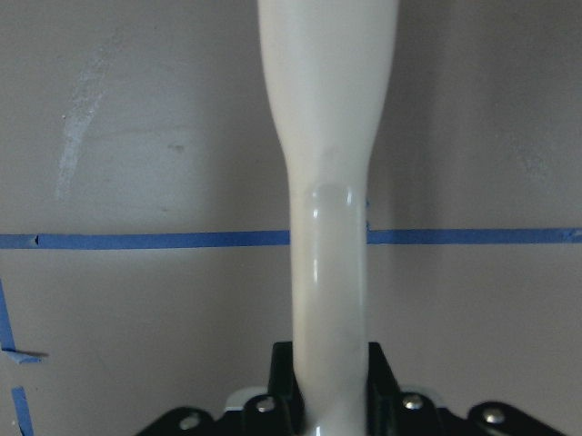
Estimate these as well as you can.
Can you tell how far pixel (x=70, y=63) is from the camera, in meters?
0.25 m or so.
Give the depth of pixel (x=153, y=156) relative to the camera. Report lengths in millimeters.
The camera is 259 mm from pixel (x=153, y=156).
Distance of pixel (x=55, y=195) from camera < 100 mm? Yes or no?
no
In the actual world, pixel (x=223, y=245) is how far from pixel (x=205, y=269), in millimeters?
I get 21 mm.
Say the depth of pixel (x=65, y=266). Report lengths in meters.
Roughly 0.28 m from the viewpoint.
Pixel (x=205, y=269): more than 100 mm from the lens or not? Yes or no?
yes
